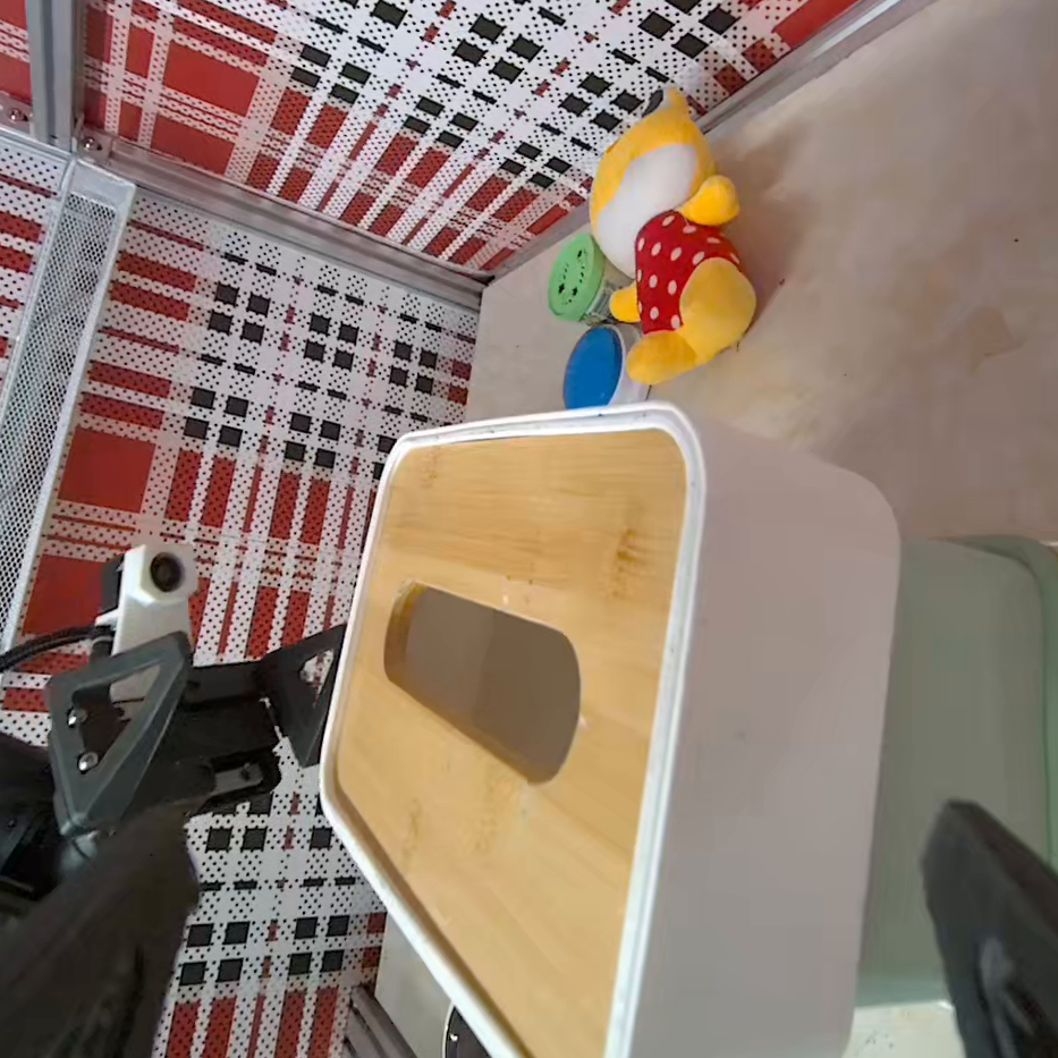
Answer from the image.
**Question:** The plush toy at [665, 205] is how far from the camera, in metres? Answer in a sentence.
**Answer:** The range from the camera to the plush toy at [665, 205] is 0.515 metres.

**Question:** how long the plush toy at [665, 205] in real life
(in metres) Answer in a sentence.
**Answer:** Judging from the image, the plush toy at [665, 205] is about 0.164 metres long.

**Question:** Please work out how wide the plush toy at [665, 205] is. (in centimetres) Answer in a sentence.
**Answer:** The physical width of the plush toy at [665, 205] comes out to 9.6 centimetres.

